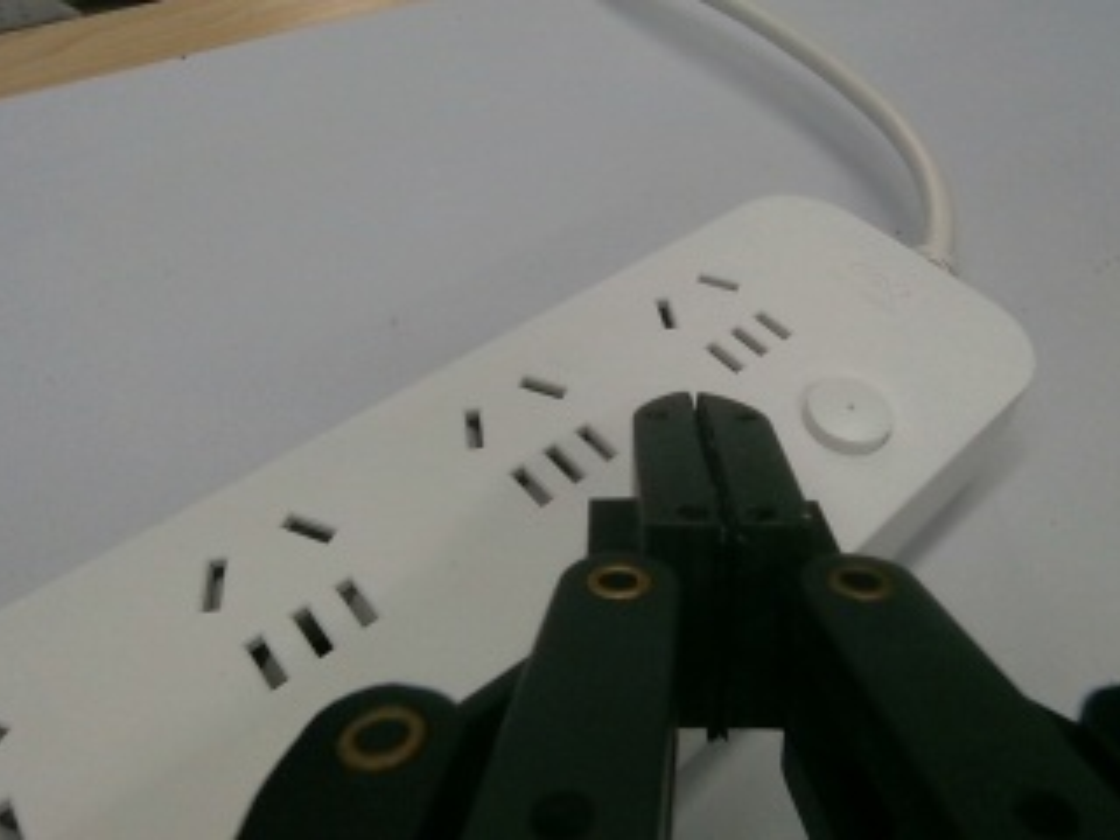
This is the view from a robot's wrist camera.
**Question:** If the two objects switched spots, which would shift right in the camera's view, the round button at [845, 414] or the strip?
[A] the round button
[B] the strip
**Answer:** B

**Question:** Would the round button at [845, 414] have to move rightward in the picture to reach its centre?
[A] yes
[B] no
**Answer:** B

